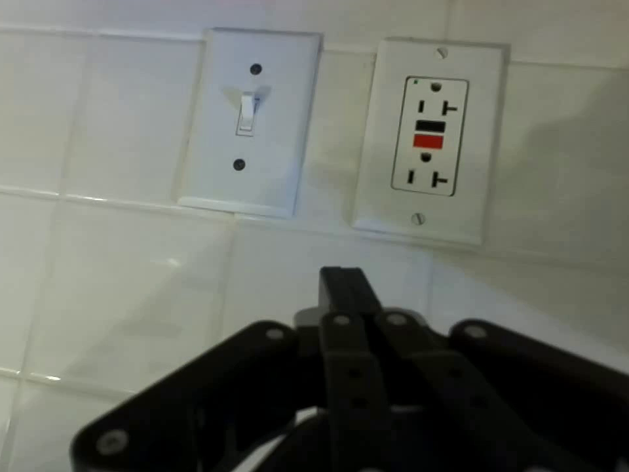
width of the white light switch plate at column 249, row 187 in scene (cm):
7
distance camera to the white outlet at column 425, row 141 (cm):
27
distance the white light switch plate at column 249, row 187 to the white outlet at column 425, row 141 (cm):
10
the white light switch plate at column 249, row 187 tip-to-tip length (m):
0.11
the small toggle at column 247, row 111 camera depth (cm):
28
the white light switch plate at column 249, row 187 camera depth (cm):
28
